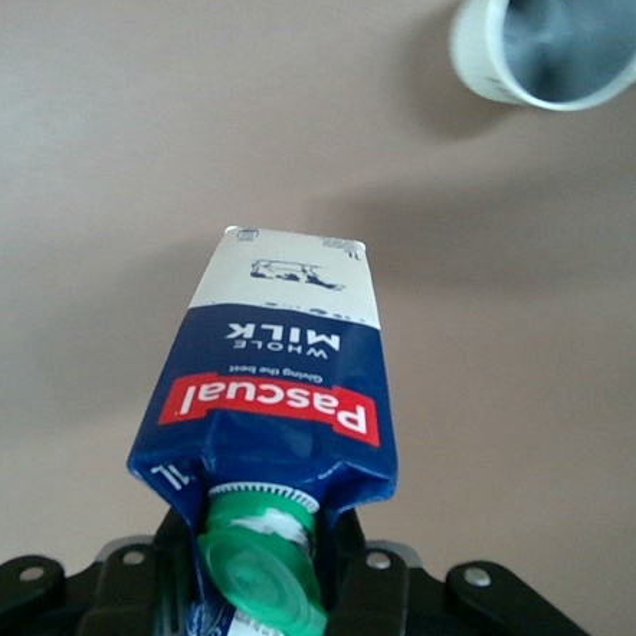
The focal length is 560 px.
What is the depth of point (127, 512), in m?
0.523
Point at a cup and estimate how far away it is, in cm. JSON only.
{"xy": [550, 41], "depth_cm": 35.7}
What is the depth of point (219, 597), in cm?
14.1
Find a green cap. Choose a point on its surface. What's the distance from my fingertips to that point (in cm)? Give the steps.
Where the fingertips would meet: pixel (265, 535), depth: about 16.4 cm
Green cap: pixel (262, 573), depth: about 12.8 cm
Ahead = object depth - fingertip depth = 12.8 - 16.4 = -3.6 cm
Right of the fingertips: about 0.2 cm
Down from the fingertips: about -0.5 cm
Distance = sqrt(ahead^2 + right^2 + down^2) = sqrt((-3.6)^2 + 0.2^2 + (-0.5)^2) = 3.6 cm
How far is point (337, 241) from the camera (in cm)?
24.2
